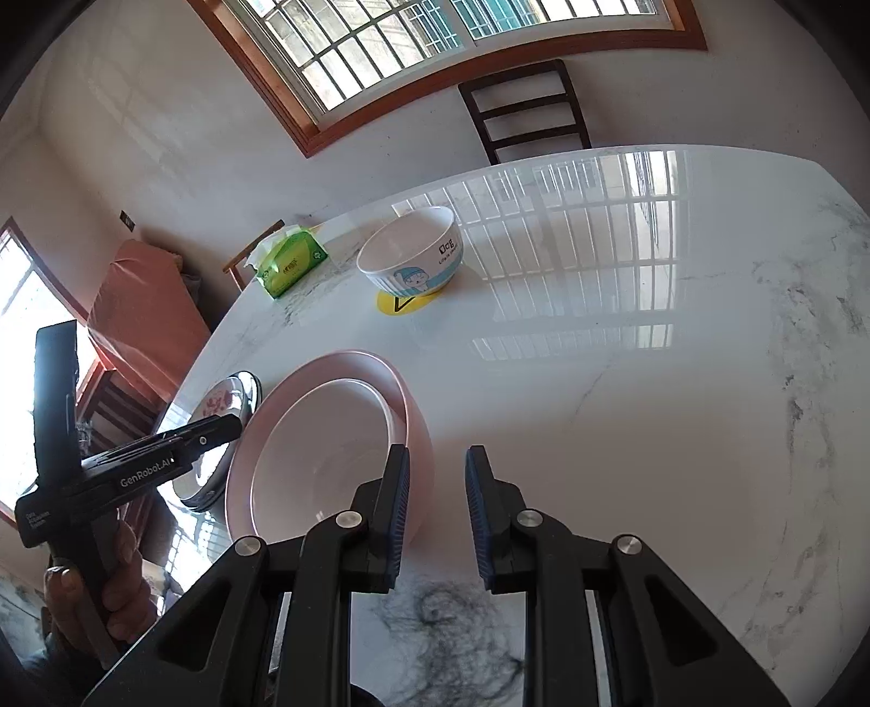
For the pink bowl near 367,366 and the white bowl near 409,264, which is farther from the camera?
white bowl

Measured side to side, is the white bowl near 409,264 larger than 200 mm?
no

How far away does the green tissue pack sit from the point where this was shot in millimeters? No need to be exact. Just the number.
522

